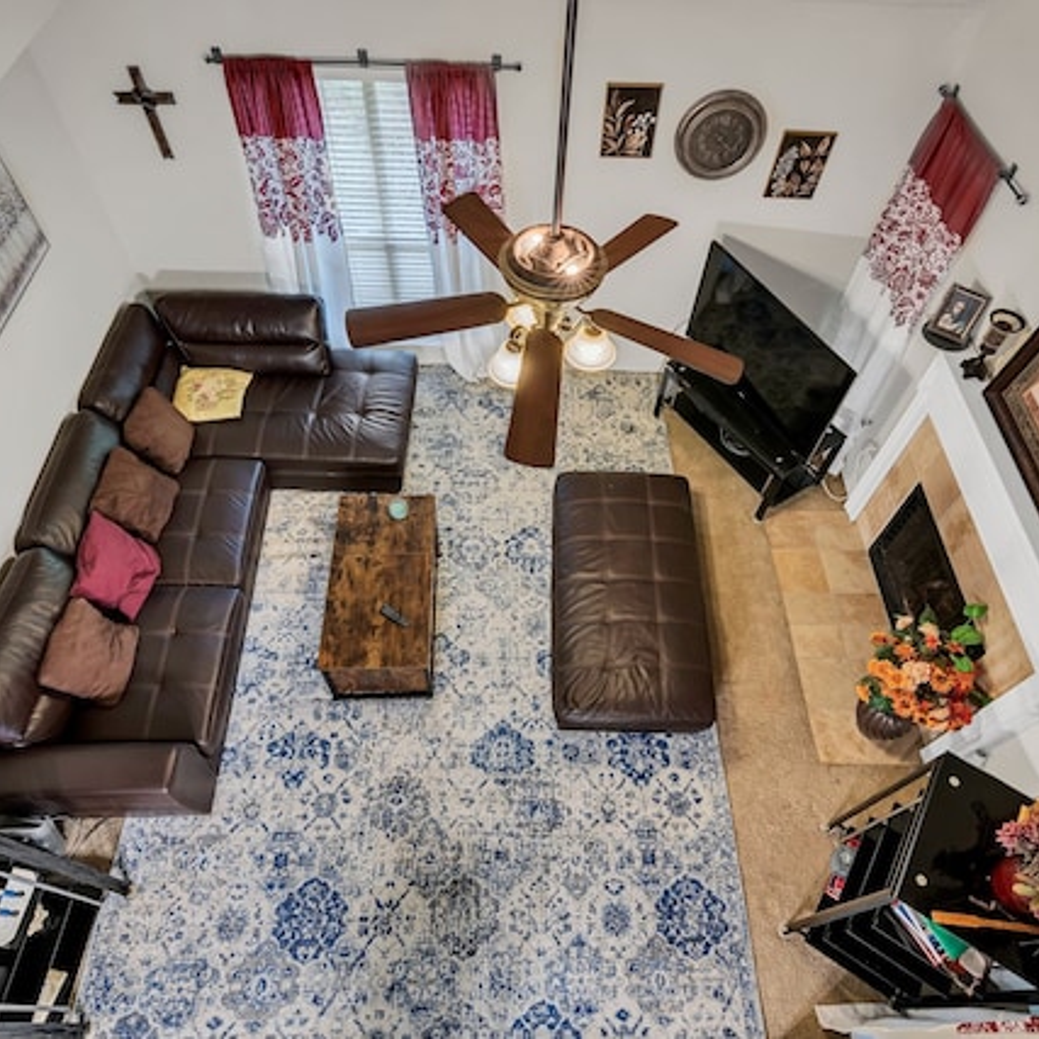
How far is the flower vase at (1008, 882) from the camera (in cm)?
221.1
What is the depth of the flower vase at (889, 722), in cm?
365.8
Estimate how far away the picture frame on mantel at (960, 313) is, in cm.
344.3
